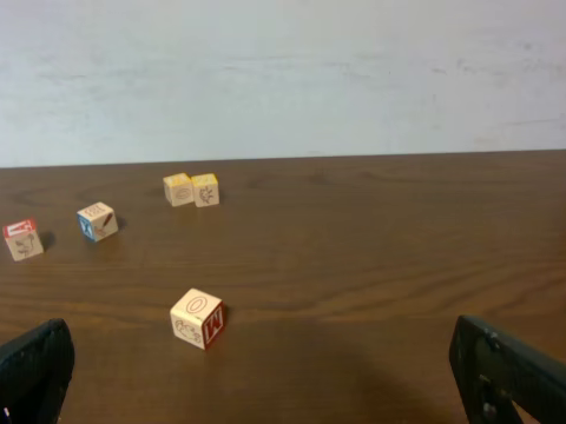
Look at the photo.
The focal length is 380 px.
how far away is the surface at x=454, y=236 from the camera in this shot
1: 43 centimetres
2: 184 centimetres
3: 89 centimetres
4: 21 centimetres
=> 1
how far away is the surface at x=499, y=346 from the camera in this shot
1: 8 centimetres
2: 16 centimetres
=> 1
how far away is the surface at x=264, y=375 from the camera in this shot
1: 17 centimetres
2: 28 centimetres
=> 2
how far away is the surface at x=360, y=41 from the camera in this shot
1: 76 centimetres
2: 35 centimetres
3: 52 centimetres
=> 3
how far away is the surface at x=34, y=204 from the camera in this shot
1: 48 centimetres
2: 97 centimetres
=> 1
how far away is the surface at x=442, y=101 from the camera in this shot
1: 86 centimetres
2: 57 centimetres
3: 38 centimetres
4: 25 centimetres
=> 2
Report the depth value at the surface at x=107, y=173.
1: 32 centimetres
2: 11 centimetres
3: 56 centimetres
4: 19 centimetres
=> 3
Find the distance between the surface at x=264, y=375 and the surface at x=454, y=236.
1: 16 centimetres
2: 27 centimetres
=> 2
